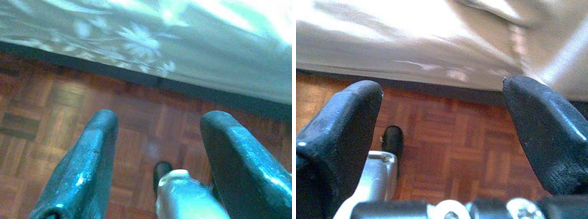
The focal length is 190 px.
the wooden parquet floor seen at [50, 104] camera distance	0.681 metres
depth reading for the spot at [9, 173]	0.649 metres
camera-to-spot at [31, 111] distance	0.676 metres
camera range to the spot at [58, 84]	0.689 metres
the spot at [176, 35] depth value	0.334 metres
the spot at [137, 108] vs the spot at [180, 26] farther	the spot at [137, 108]
the spot at [123, 155]–the wooden parquet floor seen at [50, 104] distance	0.332 metres
